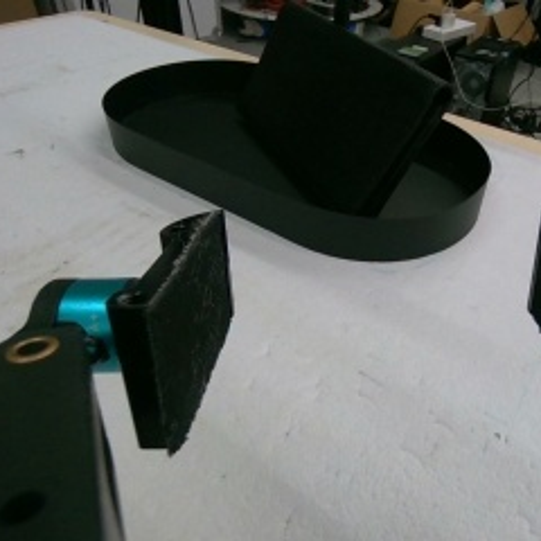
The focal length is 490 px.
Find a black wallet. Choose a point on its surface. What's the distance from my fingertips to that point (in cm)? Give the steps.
Where the fingertips would meet: at (380, 307), depth ≈ 11.2 cm
Black wallet: at (343, 107), depth ≈ 30.6 cm
Forward = object depth - fingertip depth = 30.6 - 11.2 = 19.4 cm
Right of the fingertips ≈ -0.7 cm
Down from the fingertips ≈ -11.1 cm
Total distance = √(forward² + right² + down²) = √(19.4² + (-0.7)² + (-11.1)²) = 22.4 cm
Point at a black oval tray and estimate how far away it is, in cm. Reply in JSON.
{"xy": [181, 136], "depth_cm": 37.9}
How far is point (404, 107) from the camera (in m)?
0.271
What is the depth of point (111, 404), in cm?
19.6
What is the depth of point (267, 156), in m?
0.360
